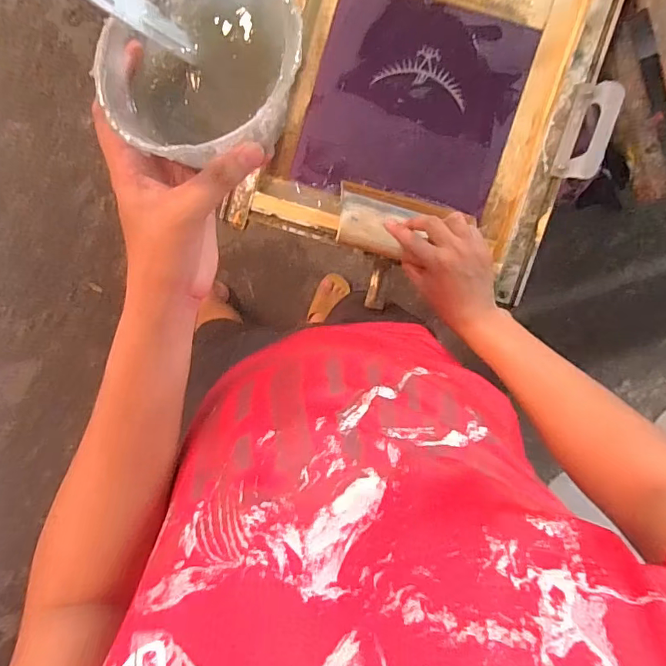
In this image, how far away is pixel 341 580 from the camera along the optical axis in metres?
0.243

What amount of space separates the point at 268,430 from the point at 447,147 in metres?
0.491

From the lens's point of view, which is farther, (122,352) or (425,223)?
(425,223)

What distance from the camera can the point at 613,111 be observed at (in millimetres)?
572

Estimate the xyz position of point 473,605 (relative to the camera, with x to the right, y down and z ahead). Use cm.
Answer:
(5.3, 10.4, 20.3)

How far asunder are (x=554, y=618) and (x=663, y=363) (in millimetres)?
1530

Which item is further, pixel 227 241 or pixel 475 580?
pixel 227 241

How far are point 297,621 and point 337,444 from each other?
3.83 inches

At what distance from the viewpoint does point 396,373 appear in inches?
14.76

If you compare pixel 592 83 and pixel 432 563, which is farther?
pixel 592 83

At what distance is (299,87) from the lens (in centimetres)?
61.5

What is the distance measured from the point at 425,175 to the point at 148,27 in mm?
465

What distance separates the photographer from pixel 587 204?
4.464ft

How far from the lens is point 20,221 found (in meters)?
1.198

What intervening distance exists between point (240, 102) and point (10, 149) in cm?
119.2

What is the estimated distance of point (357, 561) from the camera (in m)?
0.245

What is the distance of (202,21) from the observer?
27.5cm

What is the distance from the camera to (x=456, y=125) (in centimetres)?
63.1

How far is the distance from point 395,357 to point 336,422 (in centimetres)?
10.5

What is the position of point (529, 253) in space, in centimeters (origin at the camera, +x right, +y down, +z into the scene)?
(25.8, -11.0, 64.5)

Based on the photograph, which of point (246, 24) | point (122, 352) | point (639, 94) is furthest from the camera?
point (639, 94)

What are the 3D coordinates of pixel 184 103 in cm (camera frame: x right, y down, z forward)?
(-9.7, -15.0, 29.0)

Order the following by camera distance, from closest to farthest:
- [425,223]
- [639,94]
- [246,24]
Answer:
[246,24] → [425,223] → [639,94]
